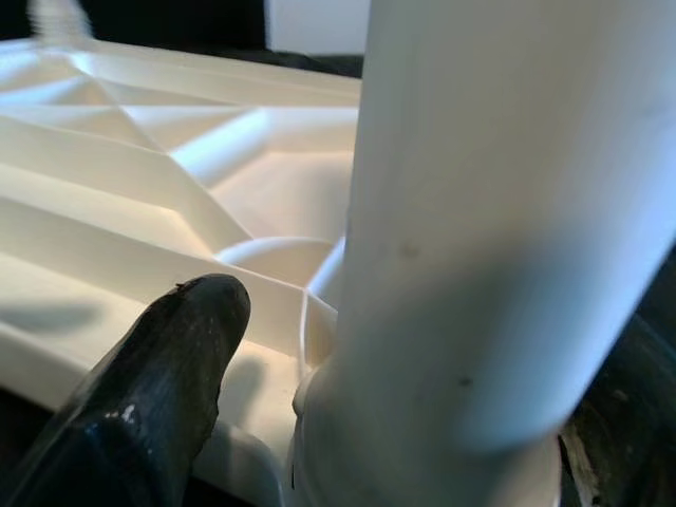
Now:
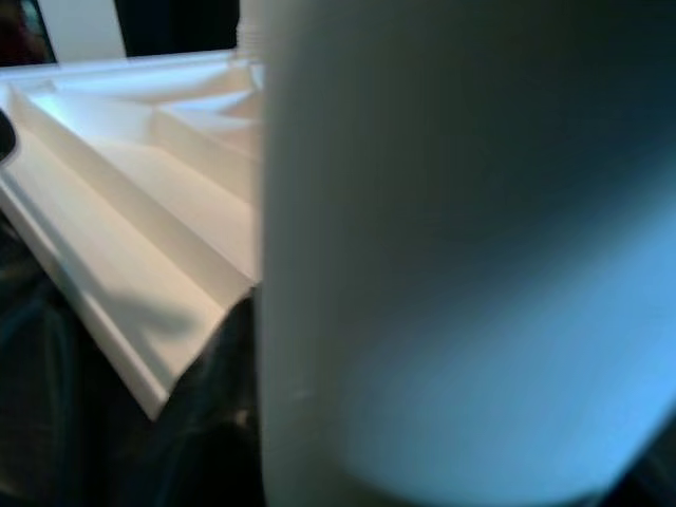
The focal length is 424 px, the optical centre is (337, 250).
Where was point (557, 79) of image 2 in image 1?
out of view
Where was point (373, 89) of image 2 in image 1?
out of view
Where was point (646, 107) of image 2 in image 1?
out of view
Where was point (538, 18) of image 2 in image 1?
out of view
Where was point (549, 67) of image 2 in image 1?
out of view
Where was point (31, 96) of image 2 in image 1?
out of view
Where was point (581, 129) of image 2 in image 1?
out of view
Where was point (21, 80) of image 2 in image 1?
out of view
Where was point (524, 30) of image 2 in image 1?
out of view
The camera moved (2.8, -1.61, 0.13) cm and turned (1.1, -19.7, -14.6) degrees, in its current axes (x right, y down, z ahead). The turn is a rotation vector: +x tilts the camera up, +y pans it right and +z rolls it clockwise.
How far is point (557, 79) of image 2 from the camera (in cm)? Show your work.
Match in image 1: out of view, so can't triangulate
Depth by eye ≈ 4.7 cm
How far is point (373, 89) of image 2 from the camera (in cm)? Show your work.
Match in image 1: out of view, so can't triangulate
Depth by eye ≈ 5.0 cm
